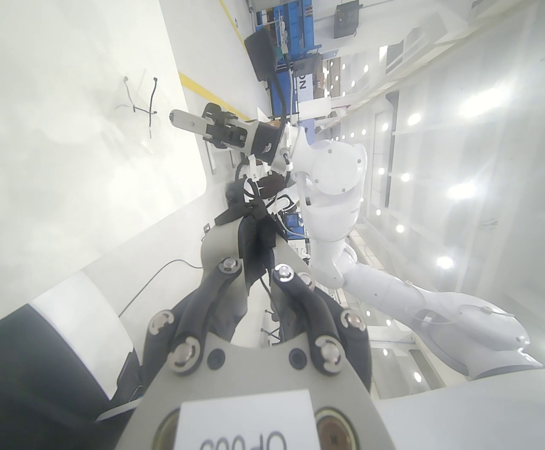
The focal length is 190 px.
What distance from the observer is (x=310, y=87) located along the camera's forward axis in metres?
5.71

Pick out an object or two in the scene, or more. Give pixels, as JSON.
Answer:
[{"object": "zip ties", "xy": [145, 109]}]

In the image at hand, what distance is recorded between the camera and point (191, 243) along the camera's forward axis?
164.2 centimetres

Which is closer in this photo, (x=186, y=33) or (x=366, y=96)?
(x=186, y=33)

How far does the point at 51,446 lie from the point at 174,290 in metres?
1.05

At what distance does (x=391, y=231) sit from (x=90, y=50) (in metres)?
7.04

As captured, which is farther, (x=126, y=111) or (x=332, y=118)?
(x=332, y=118)

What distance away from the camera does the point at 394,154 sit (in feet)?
18.22

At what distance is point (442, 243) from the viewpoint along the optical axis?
4.39 metres

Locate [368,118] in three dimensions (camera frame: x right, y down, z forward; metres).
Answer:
(3.574, -3.542, 6.406)

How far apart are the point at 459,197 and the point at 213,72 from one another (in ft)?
17.07

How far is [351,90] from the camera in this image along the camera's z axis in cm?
630.3

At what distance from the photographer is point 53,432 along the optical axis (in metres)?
0.39

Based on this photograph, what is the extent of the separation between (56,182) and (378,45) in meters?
6.93

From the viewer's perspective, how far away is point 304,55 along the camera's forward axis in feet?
16.81

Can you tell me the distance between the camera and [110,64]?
295 mm

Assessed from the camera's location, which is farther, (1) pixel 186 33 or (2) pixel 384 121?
(2) pixel 384 121

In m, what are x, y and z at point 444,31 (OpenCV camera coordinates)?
(3.672, -3.858, 3.822)
